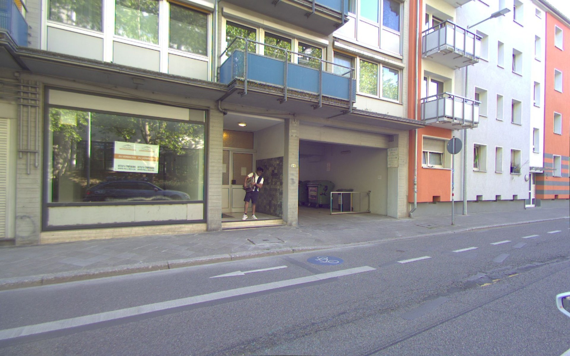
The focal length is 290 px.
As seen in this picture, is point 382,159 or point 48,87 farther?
point 382,159

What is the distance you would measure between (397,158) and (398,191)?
4.37 ft

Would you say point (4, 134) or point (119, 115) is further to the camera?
point (119, 115)

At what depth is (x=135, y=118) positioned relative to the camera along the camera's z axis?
303 inches

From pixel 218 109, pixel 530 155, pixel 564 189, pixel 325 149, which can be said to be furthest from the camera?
pixel 564 189

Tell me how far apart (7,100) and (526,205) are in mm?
24050

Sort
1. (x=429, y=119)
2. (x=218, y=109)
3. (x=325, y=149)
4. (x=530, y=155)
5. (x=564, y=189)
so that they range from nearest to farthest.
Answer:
(x=218, y=109)
(x=429, y=119)
(x=325, y=149)
(x=530, y=155)
(x=564, y=189)

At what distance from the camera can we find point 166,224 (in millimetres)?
7674

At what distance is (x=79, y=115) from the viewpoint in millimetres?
7429

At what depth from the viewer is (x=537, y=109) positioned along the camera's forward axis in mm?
18571

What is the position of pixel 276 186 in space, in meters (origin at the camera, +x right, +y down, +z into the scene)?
(-0.36, 0.20, 9.88)

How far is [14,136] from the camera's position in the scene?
19.9ft

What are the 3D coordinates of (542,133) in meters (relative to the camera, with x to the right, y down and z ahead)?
(16.53, -2.90, 18.89)

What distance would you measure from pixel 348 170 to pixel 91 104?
36.6ft

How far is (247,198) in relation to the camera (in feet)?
30.2

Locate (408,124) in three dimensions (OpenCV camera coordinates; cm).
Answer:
(475, -208, 1139)

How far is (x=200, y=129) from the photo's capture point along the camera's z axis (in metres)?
8.70

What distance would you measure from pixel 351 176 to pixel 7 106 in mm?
12508

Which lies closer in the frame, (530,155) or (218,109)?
(218,109)

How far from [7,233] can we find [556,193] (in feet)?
92.2

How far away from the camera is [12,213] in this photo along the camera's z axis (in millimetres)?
6120

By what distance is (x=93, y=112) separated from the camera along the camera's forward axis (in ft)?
23.5

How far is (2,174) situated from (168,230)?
352 cm
